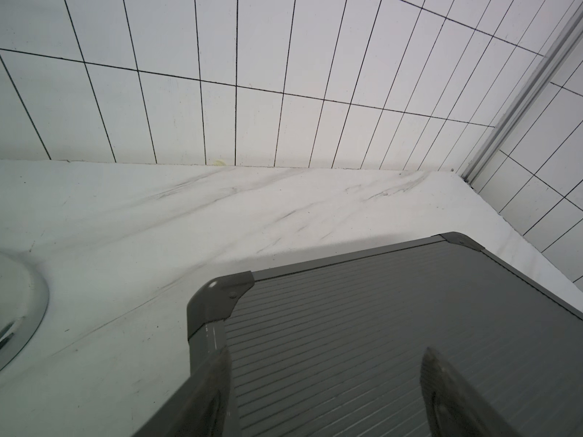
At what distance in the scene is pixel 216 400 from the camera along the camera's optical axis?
0.285 ft

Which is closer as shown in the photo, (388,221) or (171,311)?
(171,311)

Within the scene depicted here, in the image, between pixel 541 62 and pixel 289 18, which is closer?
pixel 289 18

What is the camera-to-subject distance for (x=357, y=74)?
436 millimetres

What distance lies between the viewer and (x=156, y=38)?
35.0cm

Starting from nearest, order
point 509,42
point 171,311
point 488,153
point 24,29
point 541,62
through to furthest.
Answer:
point 171,311 → point 24,29 → point 509,42 → point 541,62 → point 488,153

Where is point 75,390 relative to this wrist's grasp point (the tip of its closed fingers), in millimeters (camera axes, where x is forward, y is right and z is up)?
(130, -190, -85)

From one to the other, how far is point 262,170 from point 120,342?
1.079ft

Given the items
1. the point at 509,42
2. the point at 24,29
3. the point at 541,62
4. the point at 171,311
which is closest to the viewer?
the point at 171,311

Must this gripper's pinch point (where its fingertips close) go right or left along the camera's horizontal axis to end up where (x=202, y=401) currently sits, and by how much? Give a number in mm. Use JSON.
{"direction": "left", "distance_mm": 36}

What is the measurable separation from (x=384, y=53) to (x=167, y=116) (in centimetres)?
38.2

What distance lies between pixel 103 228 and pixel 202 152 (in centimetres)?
19.3

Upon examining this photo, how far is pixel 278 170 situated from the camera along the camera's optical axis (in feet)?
1.646

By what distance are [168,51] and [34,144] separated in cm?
23.4

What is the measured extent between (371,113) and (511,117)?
1.314 feet

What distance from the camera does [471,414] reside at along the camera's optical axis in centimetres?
5.8

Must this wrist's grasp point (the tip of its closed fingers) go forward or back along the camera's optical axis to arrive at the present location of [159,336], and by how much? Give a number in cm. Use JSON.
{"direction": "forward", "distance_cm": 16.7}

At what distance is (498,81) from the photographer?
0.512 metres

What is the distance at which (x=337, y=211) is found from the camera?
1.466ft

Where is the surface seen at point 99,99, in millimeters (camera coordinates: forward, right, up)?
(381, -272, 160)

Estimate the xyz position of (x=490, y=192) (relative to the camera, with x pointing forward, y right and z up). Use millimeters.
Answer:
(632, 559, 68)

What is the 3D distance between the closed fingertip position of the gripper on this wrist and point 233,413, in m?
0.113

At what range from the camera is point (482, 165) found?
64.6 cm

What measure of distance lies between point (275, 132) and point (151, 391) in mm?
394

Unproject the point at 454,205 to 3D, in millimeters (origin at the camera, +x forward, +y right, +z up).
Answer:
(536, 381, 29)

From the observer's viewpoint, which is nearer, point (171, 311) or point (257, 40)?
point (171, 311)

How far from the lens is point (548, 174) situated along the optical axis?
517 mm
